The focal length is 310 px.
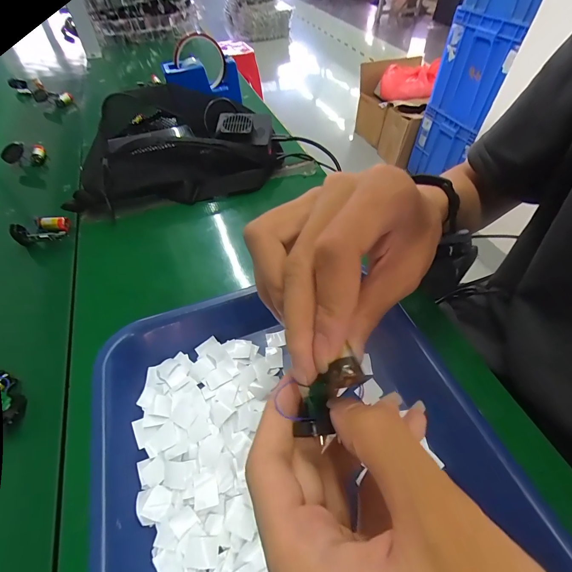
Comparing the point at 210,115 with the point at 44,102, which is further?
the point at 44,102

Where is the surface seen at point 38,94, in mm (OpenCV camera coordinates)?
(-498, -385, 618)

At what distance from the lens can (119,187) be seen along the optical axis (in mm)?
398

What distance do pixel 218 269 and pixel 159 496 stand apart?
210 mm

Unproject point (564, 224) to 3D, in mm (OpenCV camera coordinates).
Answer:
(204, -45, 225)

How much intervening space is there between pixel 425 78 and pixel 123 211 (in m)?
2.08

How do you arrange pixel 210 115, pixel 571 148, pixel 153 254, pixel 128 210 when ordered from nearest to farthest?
pixel 571 148
pixel 153 254
pixel 128 210
pixel 210 115

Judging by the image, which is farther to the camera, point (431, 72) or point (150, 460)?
point (431, 72)

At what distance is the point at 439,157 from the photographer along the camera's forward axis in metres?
1.59

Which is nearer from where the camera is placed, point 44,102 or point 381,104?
point 44,102

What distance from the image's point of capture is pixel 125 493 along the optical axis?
19.4 cm

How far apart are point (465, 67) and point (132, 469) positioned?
1.76 metres

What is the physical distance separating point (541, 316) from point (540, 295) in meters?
0.02

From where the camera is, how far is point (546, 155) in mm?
245

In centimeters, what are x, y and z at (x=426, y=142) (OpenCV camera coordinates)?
(74.5, -76.1, 163.4)

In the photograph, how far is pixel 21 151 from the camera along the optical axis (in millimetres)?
474

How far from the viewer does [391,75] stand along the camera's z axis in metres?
1.92

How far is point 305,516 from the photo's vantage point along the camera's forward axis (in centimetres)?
9.8

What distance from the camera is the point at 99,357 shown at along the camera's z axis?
0.24 metres

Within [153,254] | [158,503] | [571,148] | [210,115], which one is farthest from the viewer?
[210,115]

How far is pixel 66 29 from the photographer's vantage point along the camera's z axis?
0.96 meters

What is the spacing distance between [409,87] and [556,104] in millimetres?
1985

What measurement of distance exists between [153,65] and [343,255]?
1.07 meters
